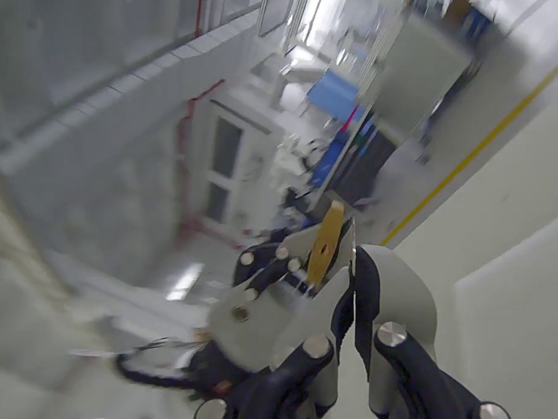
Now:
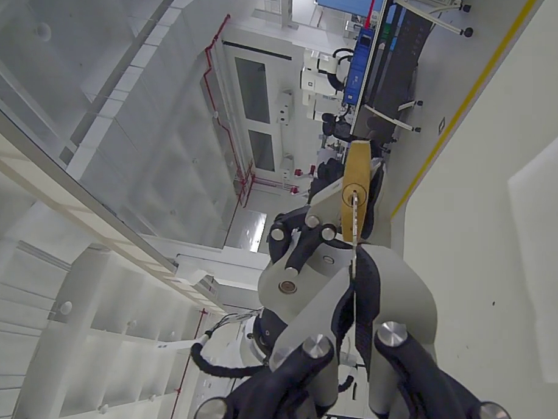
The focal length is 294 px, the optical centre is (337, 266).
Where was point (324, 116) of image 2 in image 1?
[288, 189]
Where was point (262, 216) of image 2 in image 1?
[196, 265]
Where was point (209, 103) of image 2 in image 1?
[178, 146]
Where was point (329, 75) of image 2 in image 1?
[301, 158]
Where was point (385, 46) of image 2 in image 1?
[356, 149]
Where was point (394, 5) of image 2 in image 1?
[370, 121]
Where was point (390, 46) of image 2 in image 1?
[360, 150]
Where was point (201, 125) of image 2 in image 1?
[162, 162]
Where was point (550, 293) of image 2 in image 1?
[485, 389]
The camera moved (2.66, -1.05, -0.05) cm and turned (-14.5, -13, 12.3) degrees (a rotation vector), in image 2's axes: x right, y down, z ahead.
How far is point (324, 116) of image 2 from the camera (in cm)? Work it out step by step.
Same point in image 1: (288, 189)
Lens distortion: small
Corrected for the turn = (288, 189) rotated by (14.5, 13, -12.3) degrees = (329, 111)
Parallax in x = 329 - 324 = 5 px, too small to triangulate
Depth by eye ≈ 408.7 cm
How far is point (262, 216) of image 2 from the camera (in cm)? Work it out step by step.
Same point in image 1: (196, 265)
Lens distortion: small
Corrected for the turn = (196, 265) rotated by (14.5, 13, -12.3) degrees = (264, 214)
Parallax in x = 264 - 262 = 2 px, too small to triangulate
Depth by eye ≈ 629.5 cm
